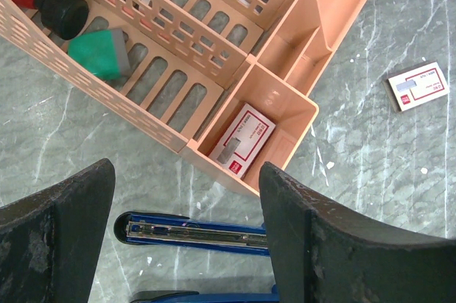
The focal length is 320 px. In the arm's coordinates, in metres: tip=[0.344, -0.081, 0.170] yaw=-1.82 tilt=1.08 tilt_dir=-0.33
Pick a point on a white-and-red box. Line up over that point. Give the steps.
White-and-red box: at (244, 139)
Where the gripper would land: (167, 177)
Gap right in the picture ≈ 0.071 m
Gap up in the picture ≈ 0.037 m
Picture right, in the arm's axes = (cos(yaw), sin(yaw)) = (cos(-1.82), sin(-1.82)) = (-0.247, -0.969)
Picture up, in the arm's axes = (-sin(yaw), cos(yaw)) = (0.969, -0.247)
Move = gap right × picture right + gap up × picture up = 0.071 × (-0.247, -0.969) + 0.037 × (0.969, -0.247) = (0.018, -0.078) m
Goal = tip + move = (0.344, -0.081) + (0.018, -0.078) = (0.362, -0.159) m
Distance to move = √(0.018² + (-0.078)²) = 0.080 m
Lined up before the move (within 0.02 m)? 0.080 ≥ 0.02, so no
